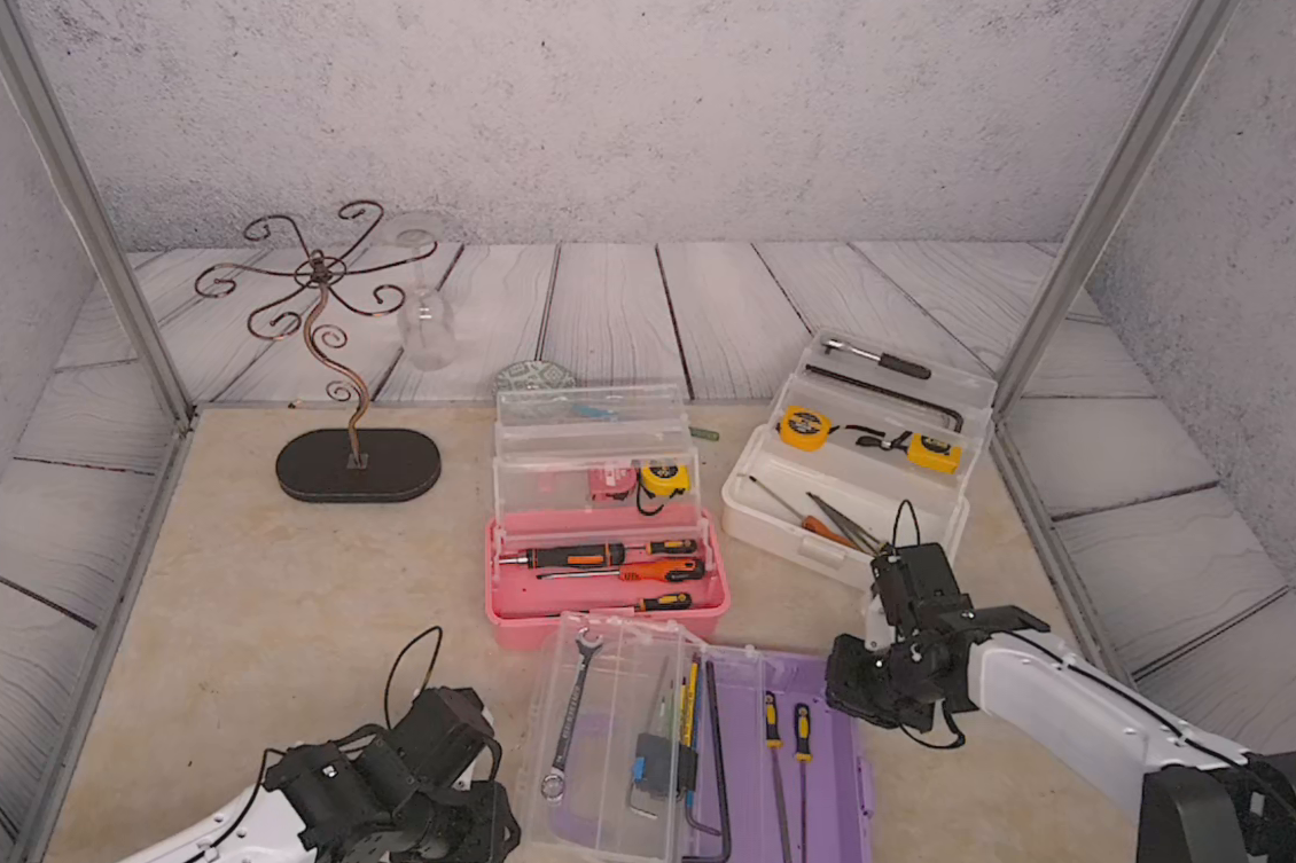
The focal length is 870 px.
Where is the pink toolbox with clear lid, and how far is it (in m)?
(596, 507), 1.029 m
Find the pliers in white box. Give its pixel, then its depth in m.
(864, 540), 1.074 m
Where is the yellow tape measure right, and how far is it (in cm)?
(936, 454), 104.9 cm
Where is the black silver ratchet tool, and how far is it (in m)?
(834, 342), 1.136 m
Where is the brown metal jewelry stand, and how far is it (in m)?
(349, 465), 1.144 m
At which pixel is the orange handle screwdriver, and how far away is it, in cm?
(640, 570), 103.5 cm
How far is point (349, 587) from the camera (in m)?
1.043
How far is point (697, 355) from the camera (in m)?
1.218
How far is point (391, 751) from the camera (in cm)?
63.1
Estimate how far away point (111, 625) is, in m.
1.068
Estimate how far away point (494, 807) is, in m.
0.707
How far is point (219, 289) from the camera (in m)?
0.895
